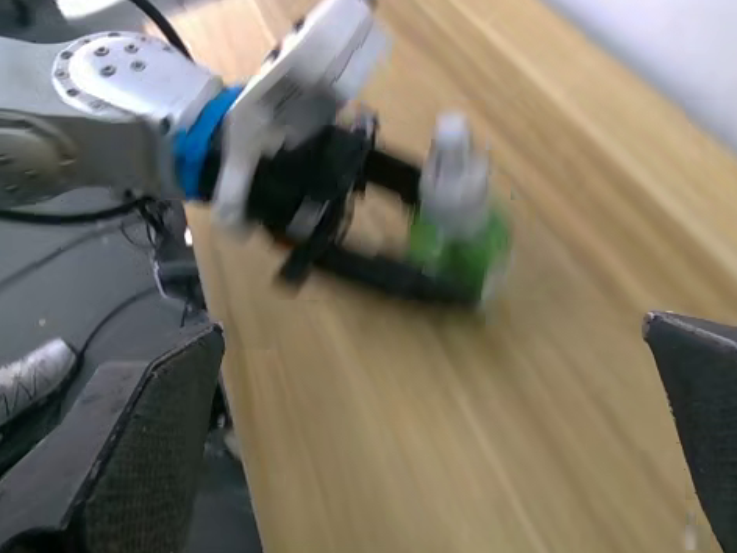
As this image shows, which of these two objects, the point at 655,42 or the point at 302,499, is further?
the point at 655,42

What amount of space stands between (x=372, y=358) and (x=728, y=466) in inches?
7.87

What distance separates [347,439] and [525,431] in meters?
0.073

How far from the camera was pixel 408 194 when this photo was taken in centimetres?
28.5

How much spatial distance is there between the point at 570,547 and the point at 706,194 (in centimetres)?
18.4

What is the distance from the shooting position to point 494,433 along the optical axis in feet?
0.789

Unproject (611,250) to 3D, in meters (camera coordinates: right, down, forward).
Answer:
(0.114, -0.012, 0.281)

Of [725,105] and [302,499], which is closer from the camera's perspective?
[302,499]

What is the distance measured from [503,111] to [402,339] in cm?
16.7

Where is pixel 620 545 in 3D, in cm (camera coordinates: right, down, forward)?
(8.7, 9.3, 20.6)

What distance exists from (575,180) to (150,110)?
0.690 ft

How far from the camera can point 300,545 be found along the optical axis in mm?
235

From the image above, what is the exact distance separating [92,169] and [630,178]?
26.3 cm

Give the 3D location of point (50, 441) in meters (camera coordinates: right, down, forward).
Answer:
(-0.037, 0.019, 0.070)

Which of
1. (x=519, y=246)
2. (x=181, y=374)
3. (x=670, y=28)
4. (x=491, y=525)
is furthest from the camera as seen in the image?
(x=670, y=28)

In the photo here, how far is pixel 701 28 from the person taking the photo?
0.370m

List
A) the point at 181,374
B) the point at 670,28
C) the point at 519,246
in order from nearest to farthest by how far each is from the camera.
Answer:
the point at 181,374, the point at 519,246, the point at 670,28

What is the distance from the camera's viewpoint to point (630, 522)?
0.687 ft

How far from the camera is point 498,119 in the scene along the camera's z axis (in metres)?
0.357

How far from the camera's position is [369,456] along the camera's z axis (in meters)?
0.247

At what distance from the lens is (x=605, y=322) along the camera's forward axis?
0.259 m

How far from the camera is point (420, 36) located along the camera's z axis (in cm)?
43.3

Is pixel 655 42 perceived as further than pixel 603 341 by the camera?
Yes
